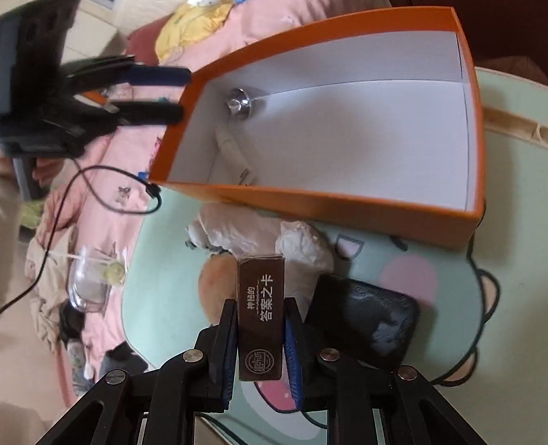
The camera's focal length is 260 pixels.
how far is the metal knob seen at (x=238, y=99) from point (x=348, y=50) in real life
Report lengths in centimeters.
Roughly 13.6 cm

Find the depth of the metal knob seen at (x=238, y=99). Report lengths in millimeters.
Roughly 251 mm

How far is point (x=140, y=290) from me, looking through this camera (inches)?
Roughly 12.3 in

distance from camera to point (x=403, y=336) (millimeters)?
Roughly 109 mm

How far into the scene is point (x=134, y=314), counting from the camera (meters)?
Roughly 0.309 m

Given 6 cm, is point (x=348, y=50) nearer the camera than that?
No

